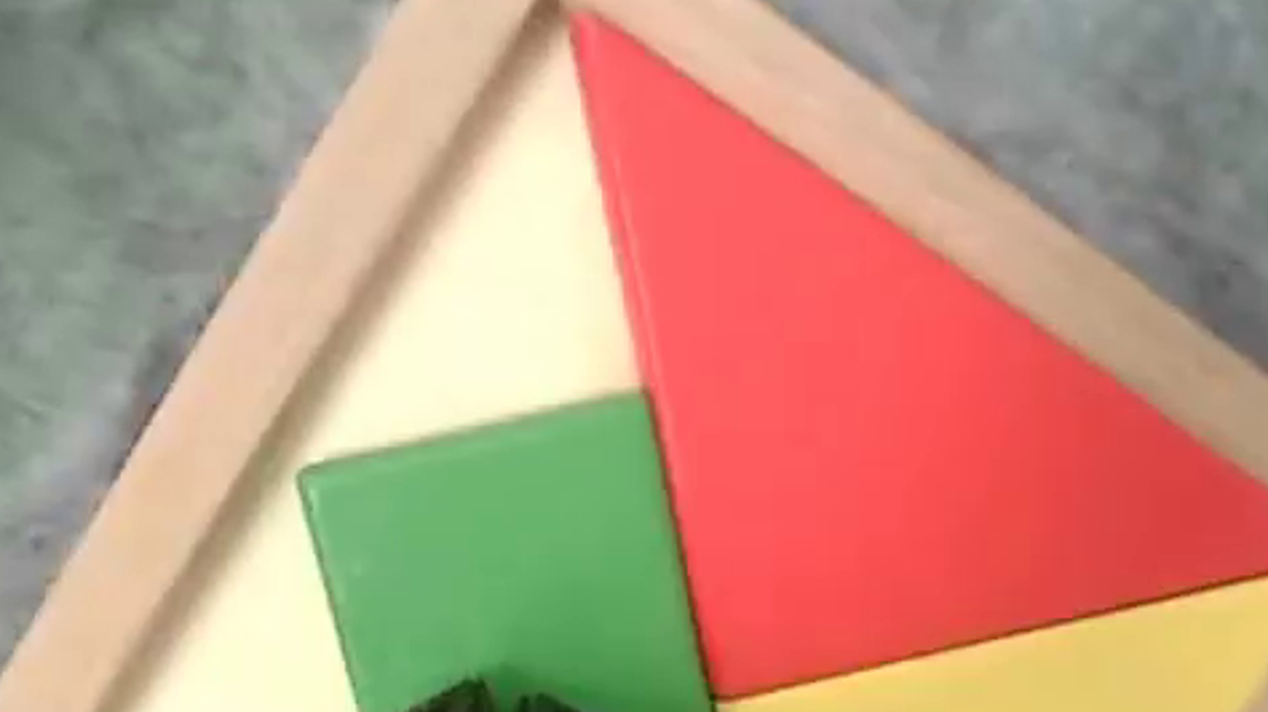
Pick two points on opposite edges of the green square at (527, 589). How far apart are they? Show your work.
Real size ≈ 3.5 cm
Opposite edges: (336, 630), (679, 558)
Size in the image = √((679 − 336)² + (630 − 558)²) = 350 px
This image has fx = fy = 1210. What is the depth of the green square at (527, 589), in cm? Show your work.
Distance = focal length × real size ÷ size in the image = 1210 × 3.5 ÷ 350 = 12.1 cm
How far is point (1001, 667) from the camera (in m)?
0.128
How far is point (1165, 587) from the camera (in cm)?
12.8
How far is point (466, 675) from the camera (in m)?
0.123
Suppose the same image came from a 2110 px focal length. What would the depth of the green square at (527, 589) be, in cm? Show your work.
Distance = focal length × real size ÷ size in the image = 2110 × 3.5 ÷ 350 = 21.1 cm
